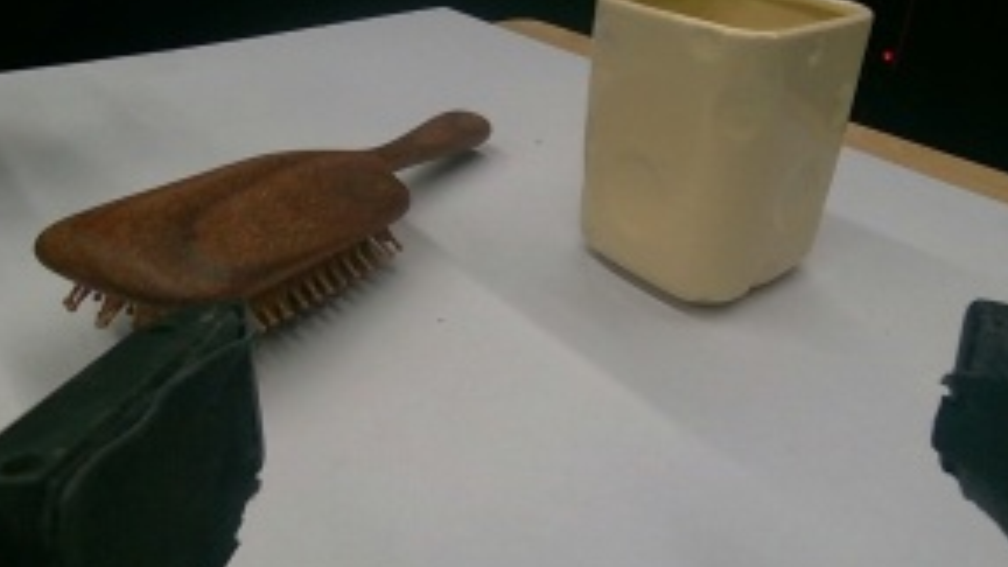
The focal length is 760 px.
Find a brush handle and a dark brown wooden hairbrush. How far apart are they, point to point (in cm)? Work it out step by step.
Brush handle: pixel (456, 131), depth ≈ 39.6 cm
Dark brown wooden hairbrush: pixel (264, 232), depth ≈ 25.4 cm
Difference across the image ≈ 7.9 cm
Depth difference = 39.6 − 25.4 = 14.2 cm
Distance = √(difference across the image² + depth difference²) = √(7.9² + 14.2²) = 16.2 cm
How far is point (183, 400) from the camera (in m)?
0.071
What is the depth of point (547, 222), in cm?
36.2
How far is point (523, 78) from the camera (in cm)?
54.2
